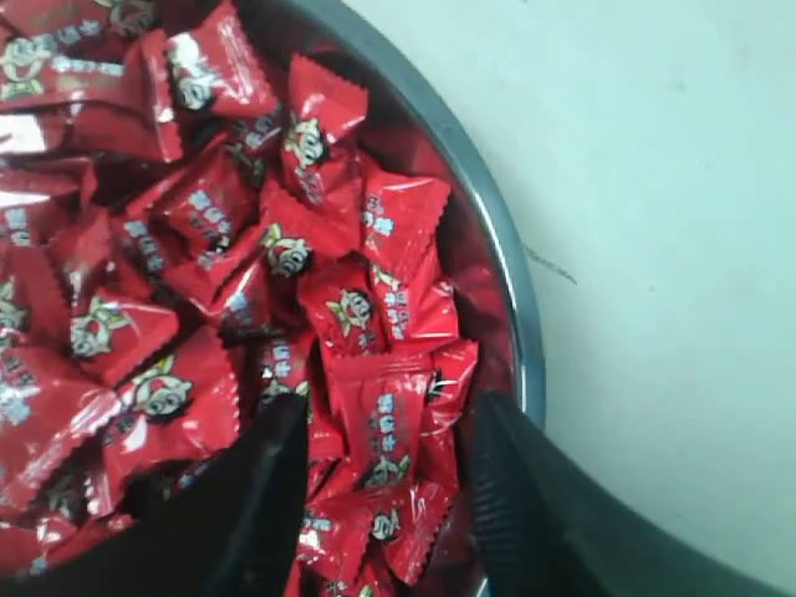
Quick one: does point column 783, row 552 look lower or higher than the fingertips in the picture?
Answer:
lower
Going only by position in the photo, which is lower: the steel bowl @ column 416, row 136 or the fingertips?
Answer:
the fingertips
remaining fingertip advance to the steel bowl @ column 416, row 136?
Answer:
2.1 inches
